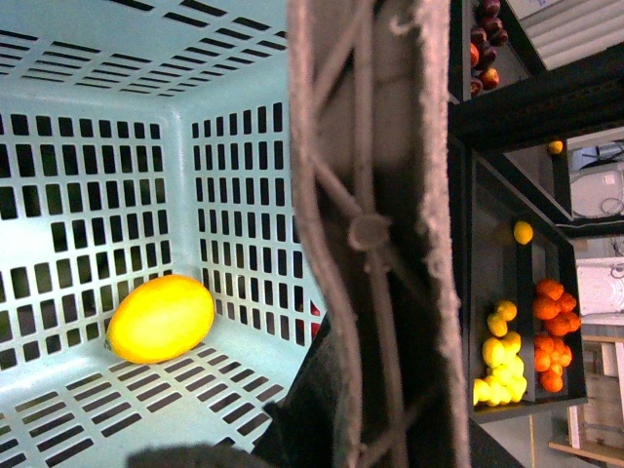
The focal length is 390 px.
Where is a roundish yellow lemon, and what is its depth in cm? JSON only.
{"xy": [160, 318], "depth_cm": 29.7}
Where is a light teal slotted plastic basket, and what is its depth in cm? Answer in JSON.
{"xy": [88, 136], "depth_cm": 27.6}
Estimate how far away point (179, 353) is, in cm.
30.9
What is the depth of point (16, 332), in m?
0.263
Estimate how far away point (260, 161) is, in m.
0.280
